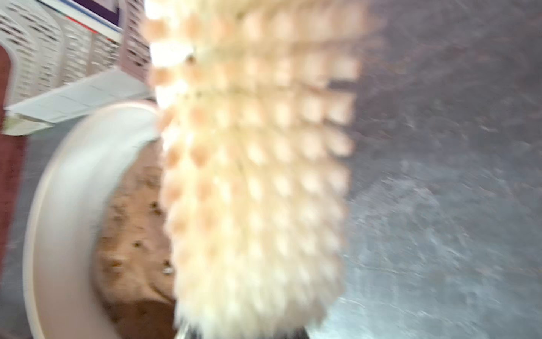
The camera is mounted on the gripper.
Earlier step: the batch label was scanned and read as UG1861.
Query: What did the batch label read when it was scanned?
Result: The batch label read UG1861.
Query: Does the camera see point (480,7) from a shorter distance than the white slotted file organiser seen at (41,46)?
Result: yes
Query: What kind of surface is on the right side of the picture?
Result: It is a grey, scuffed surface that looks like metal.
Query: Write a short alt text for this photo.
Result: Blurry close-up of a cream bristled object in front of a white round container with brown contents, on a grey surface.
Query: Could you estimate how far point (353,235) is from the camera in centimetres? Reply in plain English.
Result: About 28.7 cm.
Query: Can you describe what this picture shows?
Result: A pale, tufted object like a brush fills the middle of the view, with a white round container holding something brown and a white slotted plastic item to its left, all over a grey surface.
